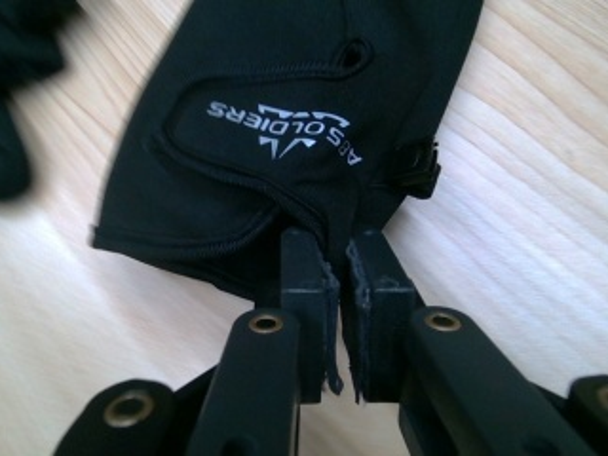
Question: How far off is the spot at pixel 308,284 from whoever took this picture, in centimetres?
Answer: Estimated at 7.7 centimetres.

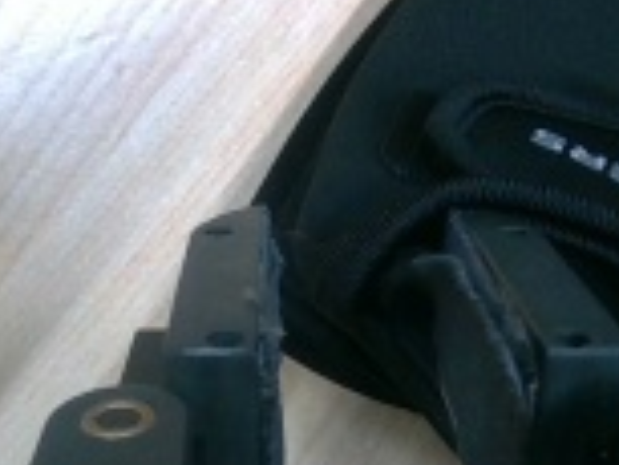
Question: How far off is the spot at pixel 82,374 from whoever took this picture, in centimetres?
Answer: Estimated at 14.6 centimetres.

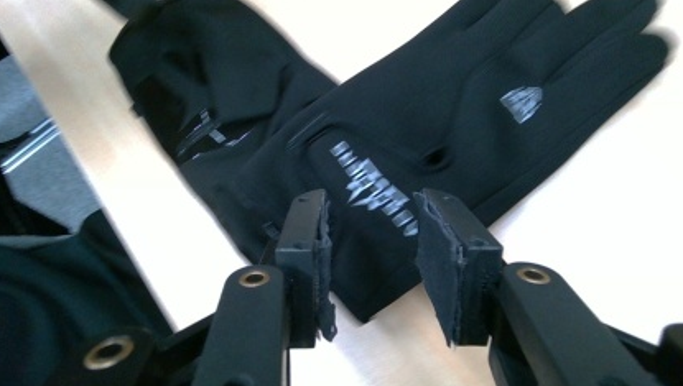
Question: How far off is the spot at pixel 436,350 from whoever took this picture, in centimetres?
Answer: Estimated at 14.4 centimetres.

